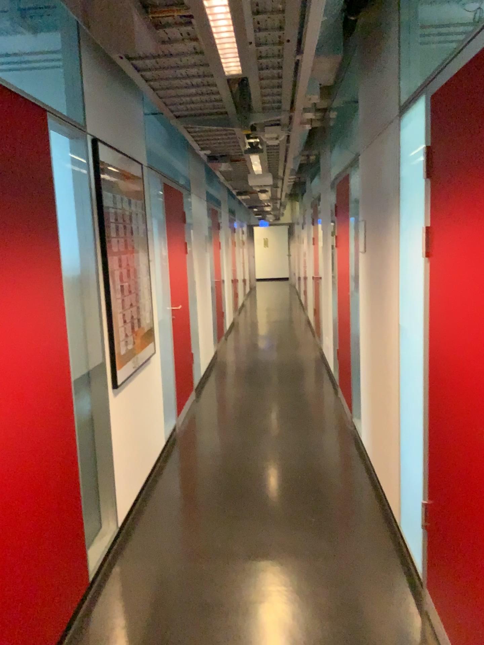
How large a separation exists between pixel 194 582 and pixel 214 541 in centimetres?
34

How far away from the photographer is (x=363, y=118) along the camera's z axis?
3.18 metres

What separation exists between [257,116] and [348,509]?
2.33 metres

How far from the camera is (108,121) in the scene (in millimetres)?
2928

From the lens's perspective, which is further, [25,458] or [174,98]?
[174,98]

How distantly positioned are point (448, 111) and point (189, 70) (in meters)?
1.06

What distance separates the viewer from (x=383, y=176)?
118 inches

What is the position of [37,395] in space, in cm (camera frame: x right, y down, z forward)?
(-75, 30, 200)

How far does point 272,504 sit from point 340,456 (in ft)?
2.90

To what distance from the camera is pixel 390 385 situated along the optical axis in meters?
3.02

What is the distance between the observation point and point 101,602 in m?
2.44

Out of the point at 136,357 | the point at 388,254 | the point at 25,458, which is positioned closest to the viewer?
the point at 25,458

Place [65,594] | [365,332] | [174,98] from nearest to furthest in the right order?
[65,594], [174,98], [365,332]

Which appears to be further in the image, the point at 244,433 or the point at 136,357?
the point at 244,433

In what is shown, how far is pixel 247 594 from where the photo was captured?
245cm

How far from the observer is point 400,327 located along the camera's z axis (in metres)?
2.59

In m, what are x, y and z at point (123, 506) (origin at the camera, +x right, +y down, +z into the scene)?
(-0.69, 1.13, 3.18)

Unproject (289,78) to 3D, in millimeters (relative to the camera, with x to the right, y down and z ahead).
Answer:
(219, -1063, 2412)

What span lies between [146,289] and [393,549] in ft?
7.23

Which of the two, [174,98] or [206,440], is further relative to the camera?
[206,440]

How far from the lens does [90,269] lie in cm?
260

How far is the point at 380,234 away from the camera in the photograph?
3.11 metres

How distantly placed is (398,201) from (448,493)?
54.5 inches
